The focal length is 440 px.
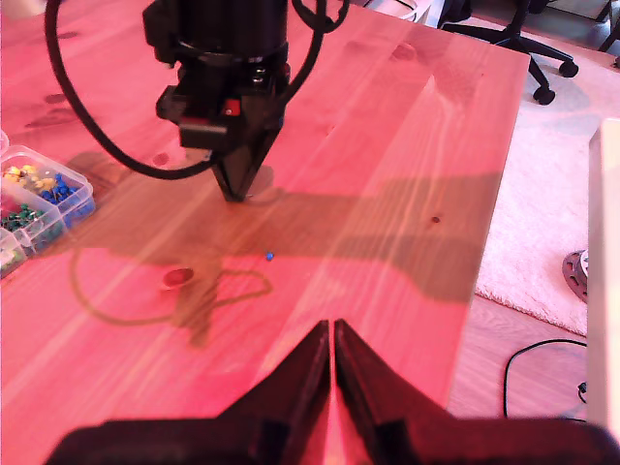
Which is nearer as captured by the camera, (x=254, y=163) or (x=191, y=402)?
(x=191, y=402)

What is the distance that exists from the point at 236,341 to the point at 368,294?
7.6 centimetres

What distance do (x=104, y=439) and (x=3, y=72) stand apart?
1.316 ft

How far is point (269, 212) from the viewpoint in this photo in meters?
0.278

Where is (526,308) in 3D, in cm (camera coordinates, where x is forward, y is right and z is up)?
(105.7, 50.4, -17.0)

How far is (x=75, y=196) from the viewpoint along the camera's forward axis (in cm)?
24.5

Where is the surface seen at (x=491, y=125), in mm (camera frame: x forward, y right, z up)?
(379, 151, 97)

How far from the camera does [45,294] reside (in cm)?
22.1

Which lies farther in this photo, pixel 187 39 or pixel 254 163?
pixel 254 163

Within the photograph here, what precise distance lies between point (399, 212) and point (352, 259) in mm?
56

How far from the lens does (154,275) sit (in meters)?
0.236

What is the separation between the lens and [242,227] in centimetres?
26.6

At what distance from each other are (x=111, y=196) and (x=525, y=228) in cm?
121.4

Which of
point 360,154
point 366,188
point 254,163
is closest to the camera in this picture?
point 254,163

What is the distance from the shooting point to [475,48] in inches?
19.00

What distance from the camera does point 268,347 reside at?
0.704 feet

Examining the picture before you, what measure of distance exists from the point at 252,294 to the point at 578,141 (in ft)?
5.666

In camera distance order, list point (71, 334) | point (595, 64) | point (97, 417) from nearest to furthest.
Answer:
point (97, 417), point (71, 334), point (595, 64)

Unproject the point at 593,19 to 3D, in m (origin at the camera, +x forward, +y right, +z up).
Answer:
(2.495, 1.580, 1.244)

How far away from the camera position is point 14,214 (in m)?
0.242

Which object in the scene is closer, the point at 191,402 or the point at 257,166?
the point at 191,402

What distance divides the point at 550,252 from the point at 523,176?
0.325 m

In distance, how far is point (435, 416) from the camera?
0.078 meters
